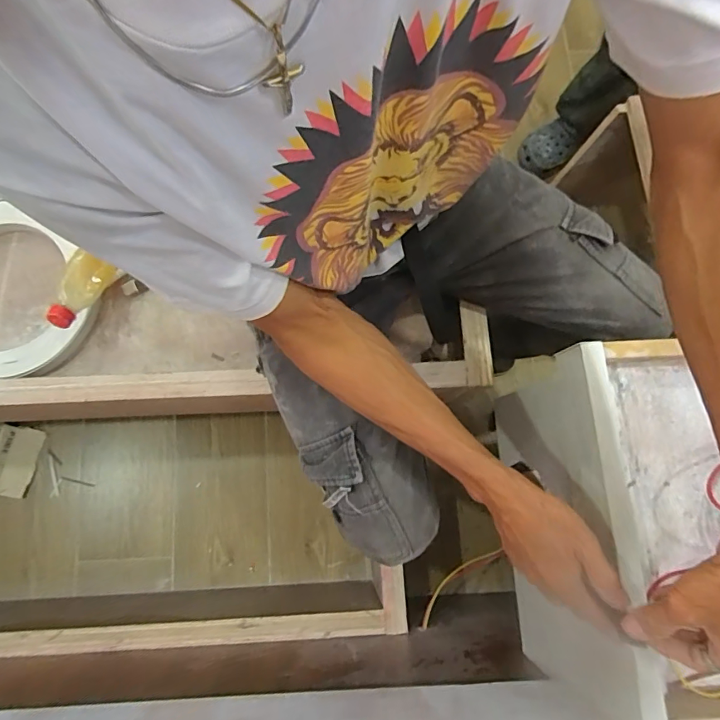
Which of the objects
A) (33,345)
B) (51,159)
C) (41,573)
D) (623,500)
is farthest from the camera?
(41,573)

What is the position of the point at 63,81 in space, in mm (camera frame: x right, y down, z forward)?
(-122, -113, 178)

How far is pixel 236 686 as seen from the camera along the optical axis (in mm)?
526

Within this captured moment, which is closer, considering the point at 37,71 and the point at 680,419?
the point at 37,71

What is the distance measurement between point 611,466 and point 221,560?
0.748m

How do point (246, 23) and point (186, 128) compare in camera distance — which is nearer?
point (246, 23)

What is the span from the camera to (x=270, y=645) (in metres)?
0.631

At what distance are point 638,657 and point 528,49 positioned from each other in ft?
1.588

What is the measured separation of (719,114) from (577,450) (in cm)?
30.7

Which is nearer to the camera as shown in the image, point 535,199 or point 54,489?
point 535,199

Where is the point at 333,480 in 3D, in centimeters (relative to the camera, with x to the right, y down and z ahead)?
(-3.1, 13.2, 48.0)

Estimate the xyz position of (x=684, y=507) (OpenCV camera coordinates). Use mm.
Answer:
(319, 148, 466)

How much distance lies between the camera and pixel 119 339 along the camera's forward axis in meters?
0.627

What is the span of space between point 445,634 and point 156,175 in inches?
31.50

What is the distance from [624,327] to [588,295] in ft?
0.189

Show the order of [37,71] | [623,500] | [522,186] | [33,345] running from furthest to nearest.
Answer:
[33,345] > [522,186] > [623,500] > [37,71]

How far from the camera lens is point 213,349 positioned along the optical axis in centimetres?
62.9

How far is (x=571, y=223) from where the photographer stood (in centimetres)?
54.7

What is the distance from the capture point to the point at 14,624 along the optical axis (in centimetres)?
73.2

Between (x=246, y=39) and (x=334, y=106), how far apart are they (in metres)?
0.062

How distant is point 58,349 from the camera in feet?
1.995

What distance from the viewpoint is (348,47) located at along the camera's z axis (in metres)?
0.204

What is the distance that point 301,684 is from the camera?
544 millimetres
